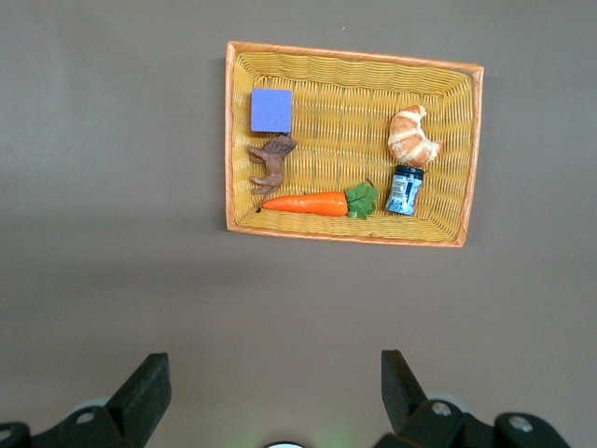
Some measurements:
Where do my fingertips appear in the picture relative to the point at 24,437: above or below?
Above
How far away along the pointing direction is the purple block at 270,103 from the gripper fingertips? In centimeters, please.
40.0cm
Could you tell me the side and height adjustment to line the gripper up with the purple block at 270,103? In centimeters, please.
Left 2.9cm, then up 19.7cm
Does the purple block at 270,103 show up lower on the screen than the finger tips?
No
